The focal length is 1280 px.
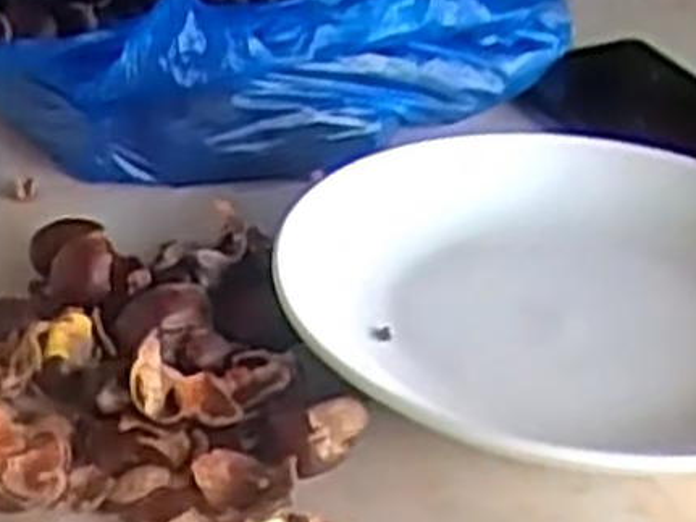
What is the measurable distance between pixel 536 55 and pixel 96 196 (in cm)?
23.6

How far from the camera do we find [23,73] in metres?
0.569

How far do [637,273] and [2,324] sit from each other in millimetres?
228

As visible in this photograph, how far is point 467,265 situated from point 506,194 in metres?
0.046

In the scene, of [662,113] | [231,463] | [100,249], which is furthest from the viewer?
[662,113]

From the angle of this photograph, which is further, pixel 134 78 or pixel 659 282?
pixel 134 78

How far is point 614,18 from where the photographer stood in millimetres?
797

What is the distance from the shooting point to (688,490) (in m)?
0.399

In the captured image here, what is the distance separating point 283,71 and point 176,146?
56mm

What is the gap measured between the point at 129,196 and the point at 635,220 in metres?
0.210

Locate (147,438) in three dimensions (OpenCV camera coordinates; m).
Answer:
(-0.060, 0.053, 0.383)

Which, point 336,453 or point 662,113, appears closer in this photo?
point 336,453

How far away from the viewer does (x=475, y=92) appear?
61.7 centimetres

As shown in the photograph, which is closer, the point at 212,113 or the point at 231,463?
the point at 231,463

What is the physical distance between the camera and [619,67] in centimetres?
70.0

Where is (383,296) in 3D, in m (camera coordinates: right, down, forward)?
(0.013, 0.013, 0.470)

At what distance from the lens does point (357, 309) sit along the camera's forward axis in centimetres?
45.7

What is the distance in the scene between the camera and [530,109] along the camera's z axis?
67.0 centimetres

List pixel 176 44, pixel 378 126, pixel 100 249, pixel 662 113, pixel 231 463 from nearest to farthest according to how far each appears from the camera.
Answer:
pixel 231 463
pixel 100 249
pixel 176 44
pixel 378 126
pixel 662 113

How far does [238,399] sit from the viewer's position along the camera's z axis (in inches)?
15.80

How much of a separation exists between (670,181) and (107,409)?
24.6cm

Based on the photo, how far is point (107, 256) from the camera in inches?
17.70

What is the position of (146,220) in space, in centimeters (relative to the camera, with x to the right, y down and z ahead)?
(-8.8, -1.7, 55.0)
